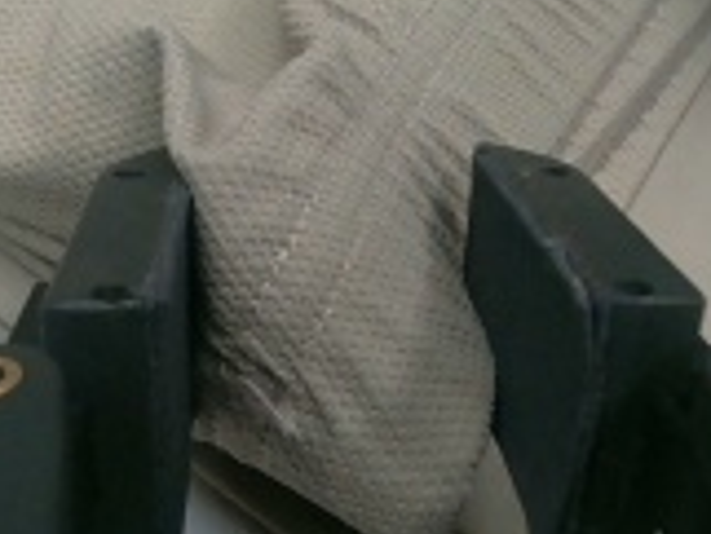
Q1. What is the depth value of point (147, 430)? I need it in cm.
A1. 7.3 centimeters.

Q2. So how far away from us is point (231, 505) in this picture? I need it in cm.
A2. 10.0 centimeters.

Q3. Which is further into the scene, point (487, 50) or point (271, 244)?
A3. Point (487, 50).

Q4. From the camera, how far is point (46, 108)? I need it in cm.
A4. 10.4 centimeters.

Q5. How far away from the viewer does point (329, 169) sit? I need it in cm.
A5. 10.0 centimeters.

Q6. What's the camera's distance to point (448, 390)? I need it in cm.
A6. 9.6 centimeters.

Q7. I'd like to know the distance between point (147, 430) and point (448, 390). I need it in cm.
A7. 3.4 centimeters.

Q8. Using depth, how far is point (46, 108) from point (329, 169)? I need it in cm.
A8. 3.2 centimeters.

